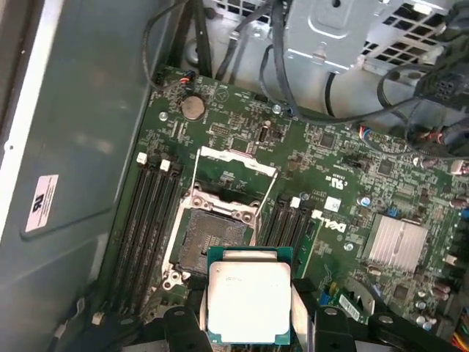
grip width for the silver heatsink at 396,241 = 0.046 metres
